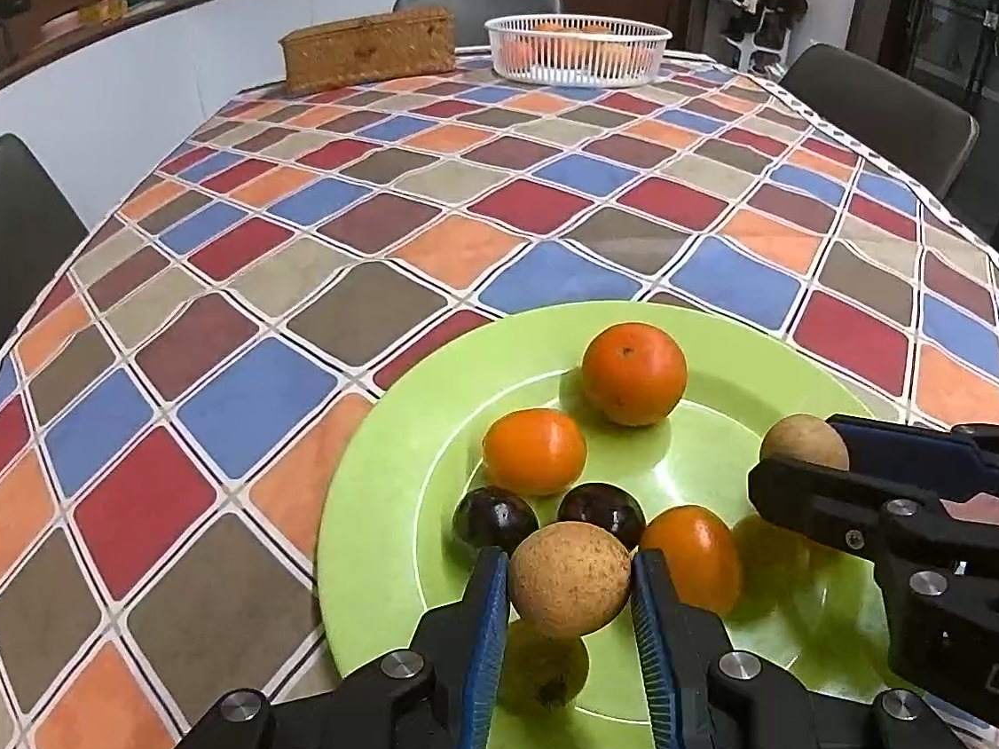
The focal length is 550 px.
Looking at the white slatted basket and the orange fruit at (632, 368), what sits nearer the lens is the orange fruit.
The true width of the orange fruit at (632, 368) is 4 centimetres.
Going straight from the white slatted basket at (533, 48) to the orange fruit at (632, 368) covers 60 centimetres.
